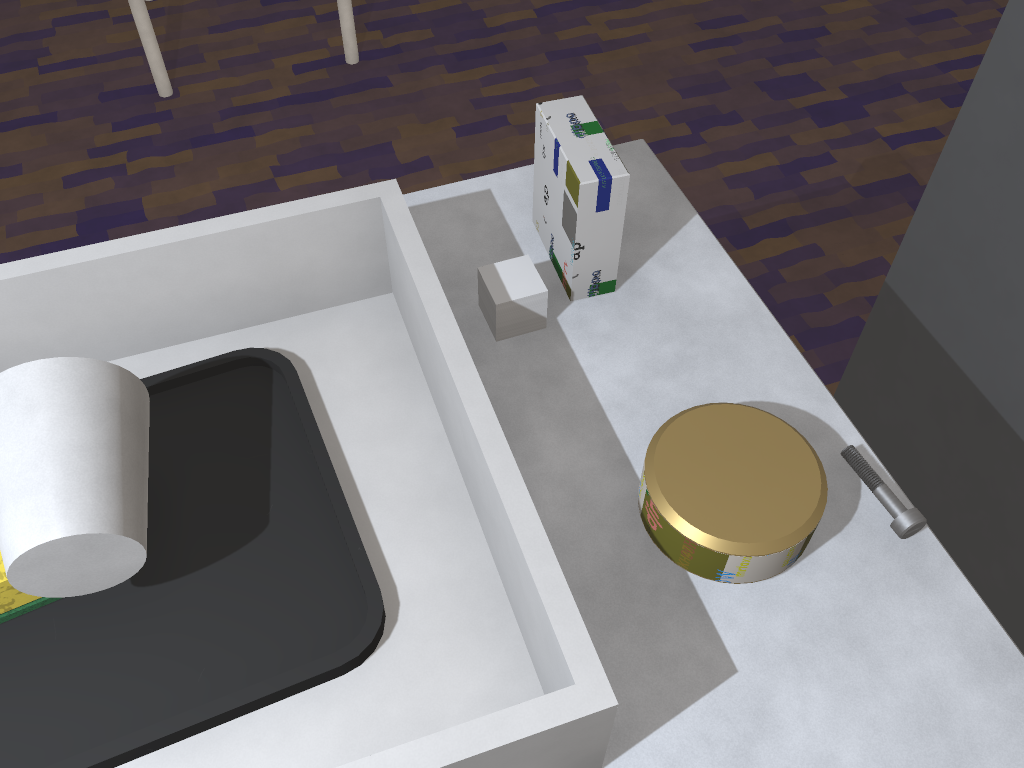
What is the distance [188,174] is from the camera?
1.742 meters

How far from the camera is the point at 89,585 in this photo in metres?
0.388

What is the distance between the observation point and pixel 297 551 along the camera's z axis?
445 millimetres

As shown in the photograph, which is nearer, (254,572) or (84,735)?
(84,735)

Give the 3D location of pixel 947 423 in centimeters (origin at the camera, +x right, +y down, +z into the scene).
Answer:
(40.9, 3.7, 89.0)

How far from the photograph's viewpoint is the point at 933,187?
32.36 inches

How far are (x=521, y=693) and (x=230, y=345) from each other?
0.833ft

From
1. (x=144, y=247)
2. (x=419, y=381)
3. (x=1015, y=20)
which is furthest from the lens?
(x=1015, y=20)

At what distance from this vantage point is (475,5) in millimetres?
2112

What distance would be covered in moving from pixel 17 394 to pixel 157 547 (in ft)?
0.339

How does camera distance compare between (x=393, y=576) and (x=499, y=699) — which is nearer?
(x=499, y=699)

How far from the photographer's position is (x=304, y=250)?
1.666 ft

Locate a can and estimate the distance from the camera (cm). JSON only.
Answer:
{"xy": [731, 492], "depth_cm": 43.2}

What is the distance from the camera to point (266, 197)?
170.4 cm

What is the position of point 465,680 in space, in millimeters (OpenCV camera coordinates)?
(-20, 128, 410)

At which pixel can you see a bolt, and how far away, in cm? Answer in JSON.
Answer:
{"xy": [900, 514], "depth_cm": 45.0}

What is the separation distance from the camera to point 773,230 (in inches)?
65.29

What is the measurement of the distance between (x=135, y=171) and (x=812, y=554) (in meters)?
1.613

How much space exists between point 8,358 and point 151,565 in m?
0.148
